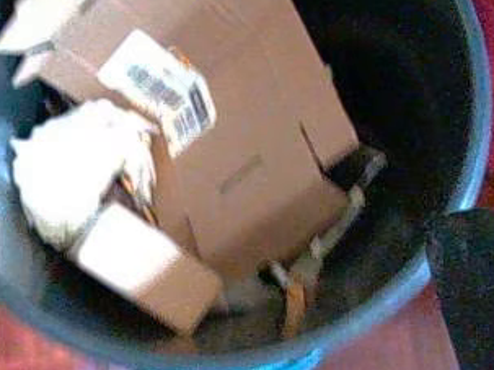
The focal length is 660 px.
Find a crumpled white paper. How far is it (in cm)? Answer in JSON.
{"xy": [67, 168], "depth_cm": 47.5}
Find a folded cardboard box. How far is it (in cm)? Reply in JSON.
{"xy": [212, 121], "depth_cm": 44.6}
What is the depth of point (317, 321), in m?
0.33
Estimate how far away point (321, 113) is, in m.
0.40
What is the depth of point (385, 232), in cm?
37.8
